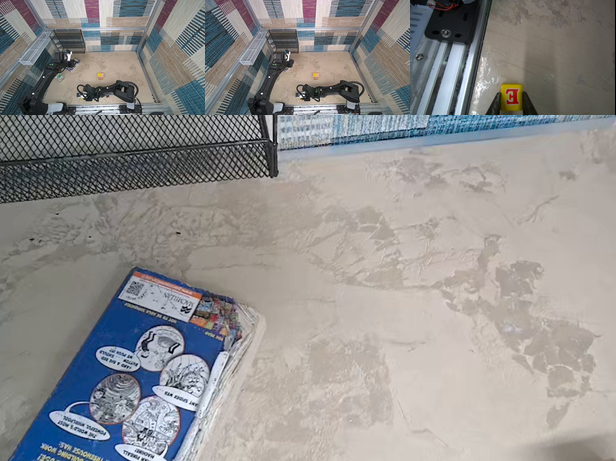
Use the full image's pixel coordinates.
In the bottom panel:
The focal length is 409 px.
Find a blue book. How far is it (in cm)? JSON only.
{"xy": [121, 416], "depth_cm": 31.2}
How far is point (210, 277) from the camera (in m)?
0.405
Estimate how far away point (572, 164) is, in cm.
53.5
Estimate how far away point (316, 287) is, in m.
0.414
